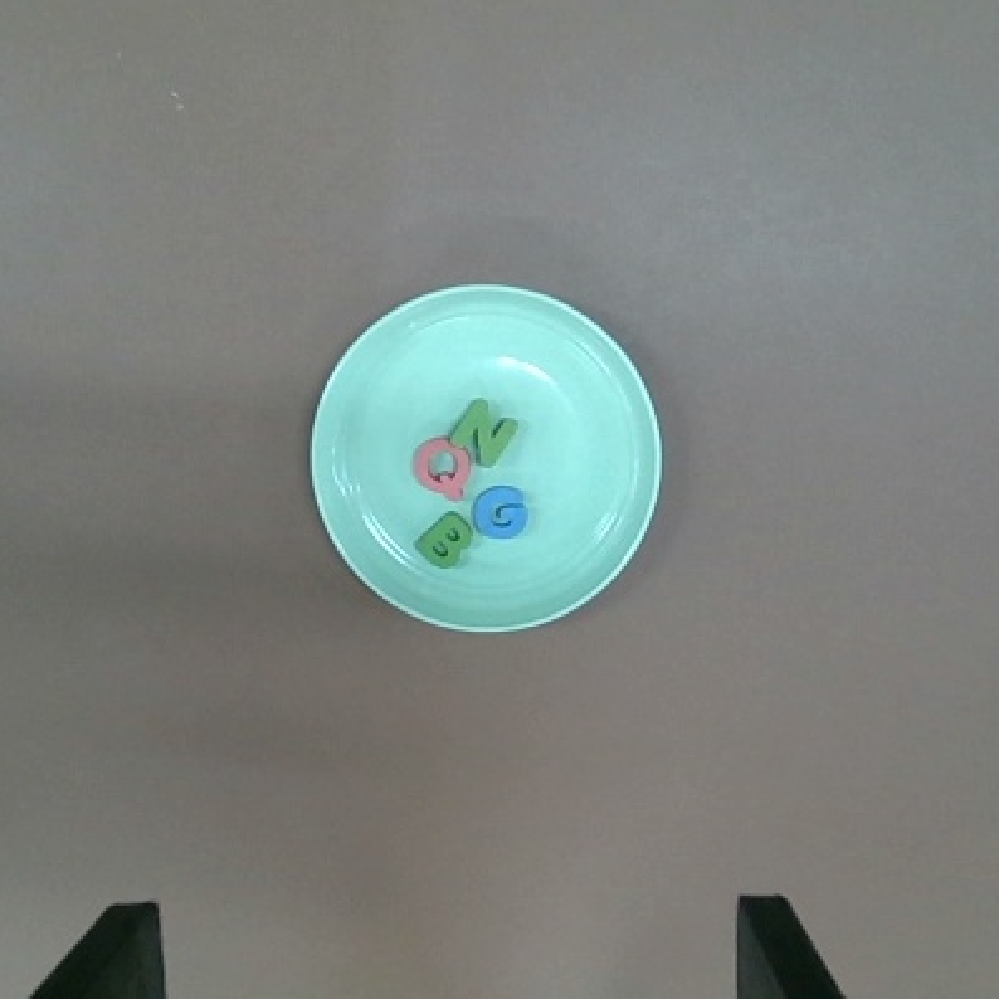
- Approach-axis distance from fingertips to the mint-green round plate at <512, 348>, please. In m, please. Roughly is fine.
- 0.41 m.
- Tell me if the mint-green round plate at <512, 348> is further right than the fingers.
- Yes.
